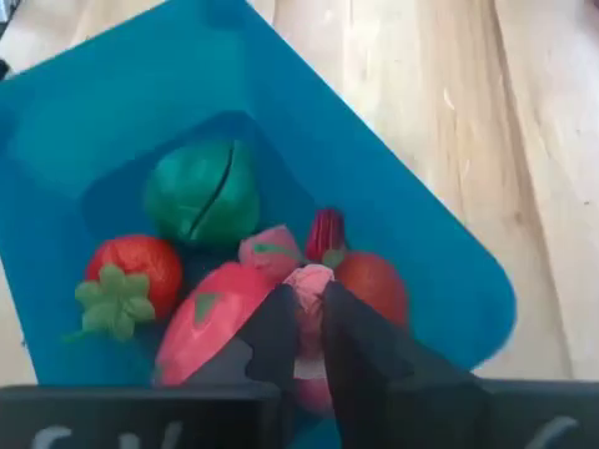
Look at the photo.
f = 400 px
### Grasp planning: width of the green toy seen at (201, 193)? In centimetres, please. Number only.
5

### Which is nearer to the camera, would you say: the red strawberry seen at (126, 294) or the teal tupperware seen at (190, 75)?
red strawberry

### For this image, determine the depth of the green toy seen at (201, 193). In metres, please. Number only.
0.16

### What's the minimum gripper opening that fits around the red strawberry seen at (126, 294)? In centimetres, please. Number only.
4

